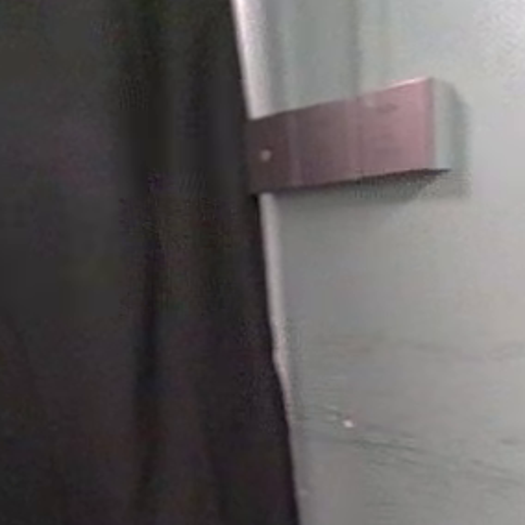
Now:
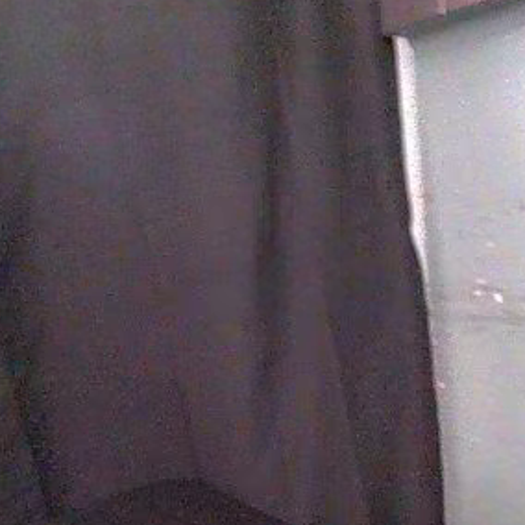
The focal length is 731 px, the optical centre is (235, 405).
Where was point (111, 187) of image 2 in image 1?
[1, 319]
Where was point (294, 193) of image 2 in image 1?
[171, 323]
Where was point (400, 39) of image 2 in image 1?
[265, 196]
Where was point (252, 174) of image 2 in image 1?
[133, 307]
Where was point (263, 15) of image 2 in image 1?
[144, 170]
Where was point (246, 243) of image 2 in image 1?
[127, 366]
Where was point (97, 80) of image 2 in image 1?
out of view
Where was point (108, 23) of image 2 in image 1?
[1, 175]
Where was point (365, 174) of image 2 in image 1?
[234, 309]
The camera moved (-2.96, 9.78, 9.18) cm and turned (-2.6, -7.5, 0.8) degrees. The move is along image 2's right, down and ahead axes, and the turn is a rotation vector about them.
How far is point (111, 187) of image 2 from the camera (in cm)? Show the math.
Same point in image 1: (1, 319)
Lens distortion: small
Without the rotation = (1, 319) rotated by (2.6, 7.5, -0.8) degrees = (100, 291)
Disparity in y = 291 - 187 = 104 px
Pixels from centre = 291 - 405 = -114 px
Depth = (focal length × move down - pixels from centre × move ahead) / disparity = (731 × 9.78 - (-114) × 9.18) / 104 = (7149.18 - (-1046.52)) / 104 = 8195.7 / 104 = 78.8 cm
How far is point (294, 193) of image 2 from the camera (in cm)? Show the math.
Same point in image 1: (171, 323)
Lens distortion: small
Without the rotation = (171, 323) rotated by (2.6, 7.5, -0.8) degrees = (265, 290)
Disparity in y = 290 - 193 = 97 px
Pixels from centre = 290 - 405 = -115 px
Depth = (focal length × move down - pixels from centre × move ahead) / disparity = (731 × 9.78 - (-115) × 9.18) / 97 = (7149.18 - (-1055.7)) / 97 = 8204.88 / 97 = 84.6 cm
